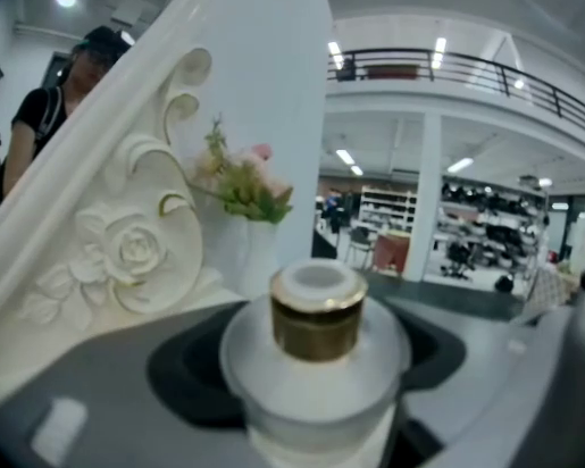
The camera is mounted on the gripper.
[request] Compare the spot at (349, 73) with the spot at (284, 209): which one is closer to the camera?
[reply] the spot at (284, 209)
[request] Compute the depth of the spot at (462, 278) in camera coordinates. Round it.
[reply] 159 cm
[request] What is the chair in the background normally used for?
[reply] Sitting on
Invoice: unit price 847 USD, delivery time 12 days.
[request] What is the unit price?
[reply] 847 USD
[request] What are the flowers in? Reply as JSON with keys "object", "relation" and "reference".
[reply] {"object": "flowers", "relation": "in", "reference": "white vase"}
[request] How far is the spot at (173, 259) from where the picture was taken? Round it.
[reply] 17 cm
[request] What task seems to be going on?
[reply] Gripping or moving a bottle
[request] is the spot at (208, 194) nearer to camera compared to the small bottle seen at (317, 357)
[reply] no
